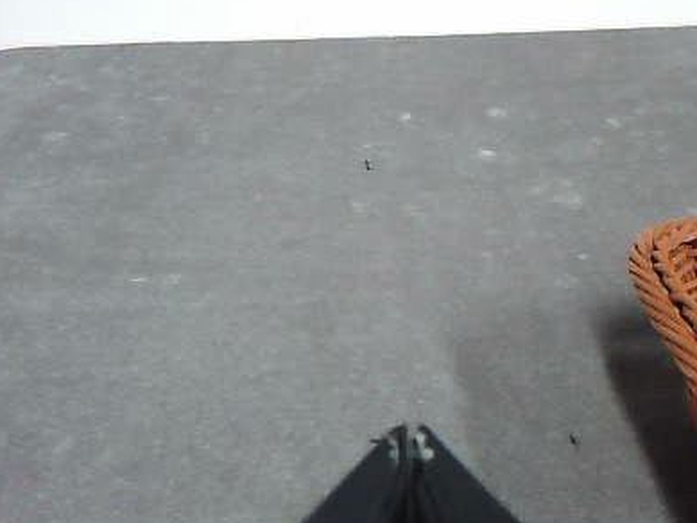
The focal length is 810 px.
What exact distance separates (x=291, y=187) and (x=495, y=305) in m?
0.167

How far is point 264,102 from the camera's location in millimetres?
610

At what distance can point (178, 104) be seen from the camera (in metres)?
0.613

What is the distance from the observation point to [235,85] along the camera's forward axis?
0.648 metres

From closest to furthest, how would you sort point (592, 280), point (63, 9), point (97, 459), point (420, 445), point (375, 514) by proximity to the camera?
point (375, 514) < point (420, 445) < point (97, 459) < point (592, 280) < point (63, 9)

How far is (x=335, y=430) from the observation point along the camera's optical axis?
1.004 ft

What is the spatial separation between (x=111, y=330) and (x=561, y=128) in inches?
12.98

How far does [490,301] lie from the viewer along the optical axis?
0.374m

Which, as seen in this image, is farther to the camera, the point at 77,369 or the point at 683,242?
the point at 77,369

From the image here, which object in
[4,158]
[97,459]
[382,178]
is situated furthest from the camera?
[4,158]

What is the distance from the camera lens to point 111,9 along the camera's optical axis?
73.0 cm

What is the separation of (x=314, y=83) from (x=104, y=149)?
17.8 centimetres

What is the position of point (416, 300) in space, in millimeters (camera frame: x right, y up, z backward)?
(32, -18, -378)

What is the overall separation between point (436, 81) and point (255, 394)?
0.380 m

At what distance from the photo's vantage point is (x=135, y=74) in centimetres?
67.4

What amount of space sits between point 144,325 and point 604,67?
1.471ft

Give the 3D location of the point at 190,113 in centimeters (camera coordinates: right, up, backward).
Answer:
(-11.2, 10.6, -59.7)

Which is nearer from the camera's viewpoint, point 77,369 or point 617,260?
point 77,369

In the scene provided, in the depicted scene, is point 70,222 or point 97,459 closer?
point 97,459

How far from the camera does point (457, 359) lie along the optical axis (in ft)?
1.111

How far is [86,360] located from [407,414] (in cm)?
14.0

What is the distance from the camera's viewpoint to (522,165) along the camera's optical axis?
50.0 cm

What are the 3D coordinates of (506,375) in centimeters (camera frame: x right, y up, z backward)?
(6.4, -4.7, -32.7)
